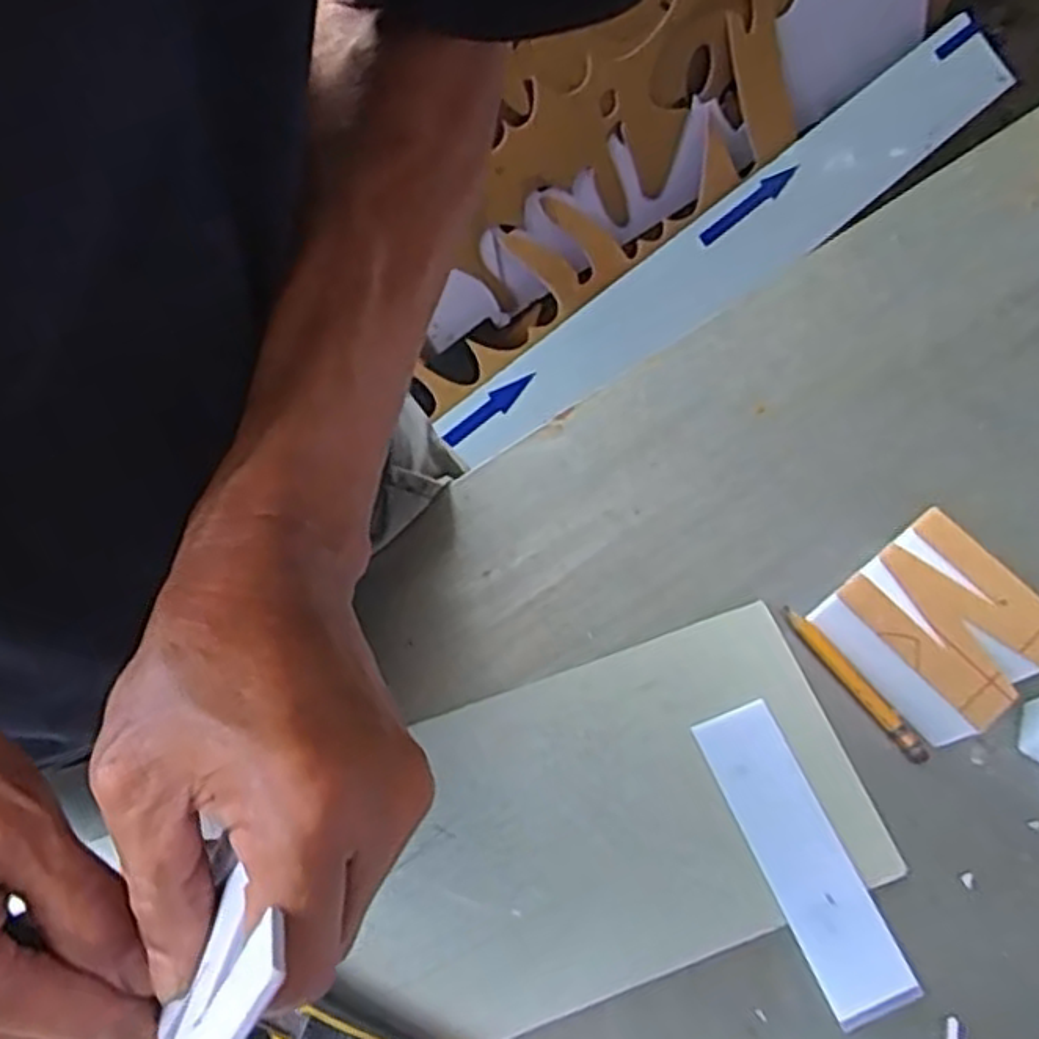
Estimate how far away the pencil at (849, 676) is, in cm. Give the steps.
Edges: (787, 609), (927, 761)
Physical span across the view ≈ 10.1 cm
Span in pixels = sqrt((927 - 787)^2 + (761 - 609)^2) = 207 px
Focal length ≈ 930 px
Distance from the camera = focal length * physical span / span in pixels = 930 * 10.1 / 207 = 45.4 cm
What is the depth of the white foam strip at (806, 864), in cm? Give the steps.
Edges: (729, 711), (883, 1014)
Physical span across the view ≈ 15.2 cm
Span in pixels = sqrt((883 - 729)^2 + (1014 - 711)^2) = 340 px
Distance from the camera = focal length * physical span / span in pixels = 930 * 15.2 / 340 = 41.6 cm
